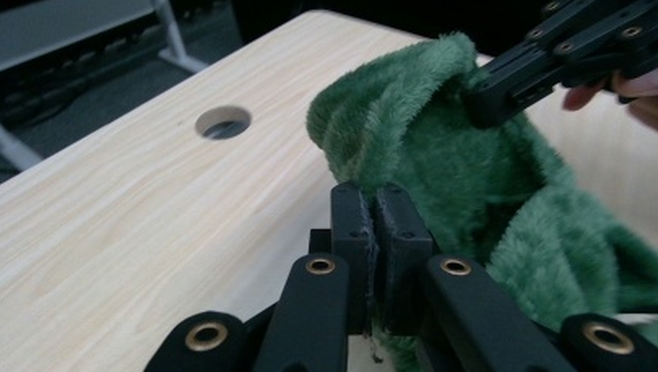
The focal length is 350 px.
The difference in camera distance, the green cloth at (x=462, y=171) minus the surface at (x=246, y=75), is -203 mm.
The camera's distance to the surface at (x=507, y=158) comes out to 175 mm.
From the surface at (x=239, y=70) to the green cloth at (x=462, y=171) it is 290 mm.
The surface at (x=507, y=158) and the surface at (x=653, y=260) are 78 mm apart.
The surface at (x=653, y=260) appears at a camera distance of 157 mm.
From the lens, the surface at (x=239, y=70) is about 383 mm away.
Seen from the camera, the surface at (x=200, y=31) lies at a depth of 1912 mm.
